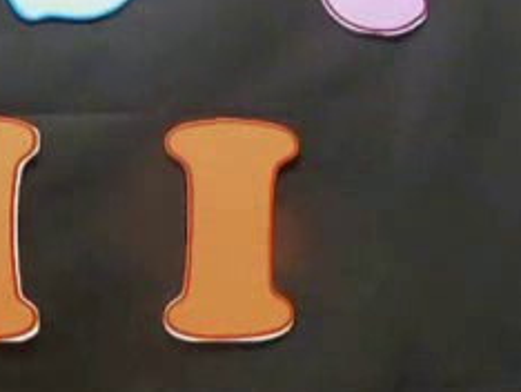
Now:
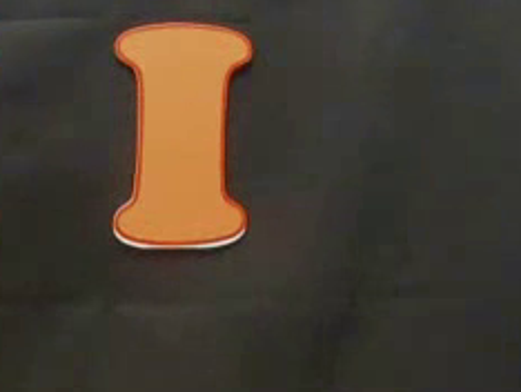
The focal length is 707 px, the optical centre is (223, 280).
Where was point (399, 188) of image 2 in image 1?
[444, 277]
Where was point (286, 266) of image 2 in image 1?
[332, 358]
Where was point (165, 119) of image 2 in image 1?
[215, 215]
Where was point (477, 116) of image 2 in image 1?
[519, 204]
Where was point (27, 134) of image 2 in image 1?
[79, 228]
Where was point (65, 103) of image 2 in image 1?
[117, 198]
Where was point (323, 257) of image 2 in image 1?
[370, 347]
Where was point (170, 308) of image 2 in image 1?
out of view
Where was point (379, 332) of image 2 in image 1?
out of view
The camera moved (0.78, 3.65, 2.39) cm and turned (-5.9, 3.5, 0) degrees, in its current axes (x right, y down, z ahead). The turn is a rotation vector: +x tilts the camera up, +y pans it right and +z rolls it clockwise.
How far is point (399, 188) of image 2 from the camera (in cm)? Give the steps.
Match in image 1: (444, 277)
Lens distortion: too large to triangulate
Depth: about 86.7 cm
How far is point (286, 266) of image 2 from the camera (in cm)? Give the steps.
Match in image 1: (332, 358)
Lens distortion: too large to triangulate
Depth: about 85.4 cm
